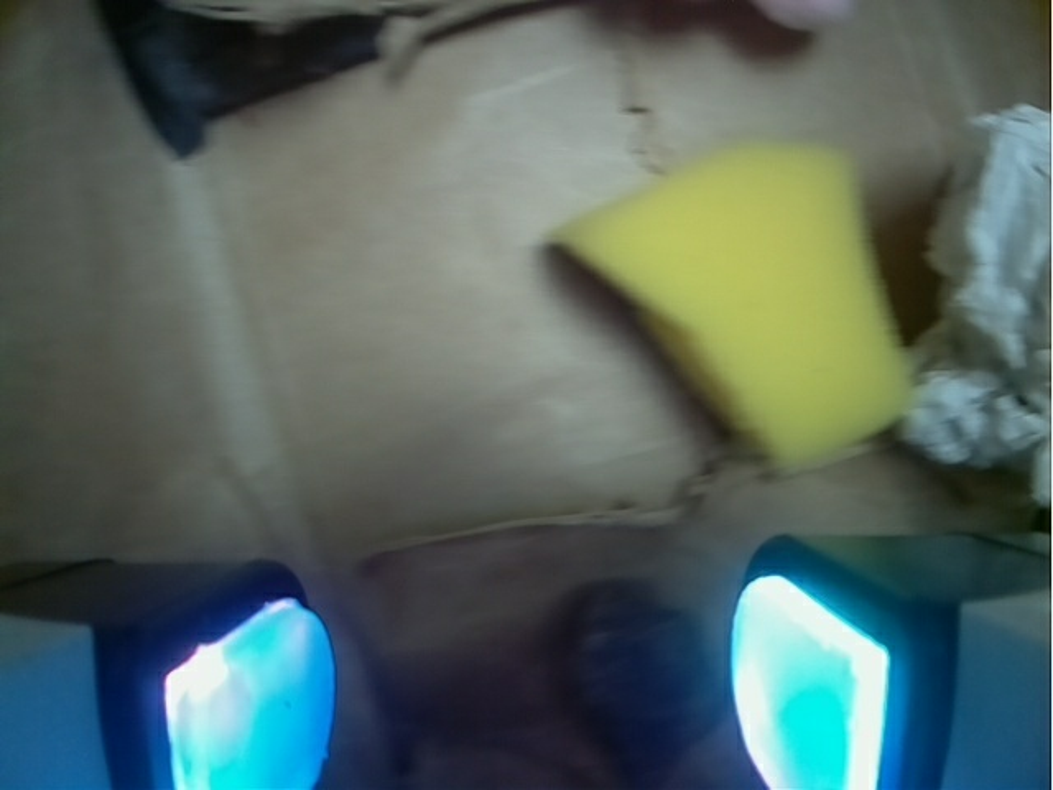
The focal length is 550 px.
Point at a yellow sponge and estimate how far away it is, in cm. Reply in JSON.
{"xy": [749, 297], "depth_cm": 8.6}
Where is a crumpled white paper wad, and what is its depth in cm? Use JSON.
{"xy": [996, 297], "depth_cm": 7.5}
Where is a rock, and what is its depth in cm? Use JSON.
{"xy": [634, 667], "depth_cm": 9.9}
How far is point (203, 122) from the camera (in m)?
0.115
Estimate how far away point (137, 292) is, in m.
0.112
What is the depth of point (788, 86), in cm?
10.9
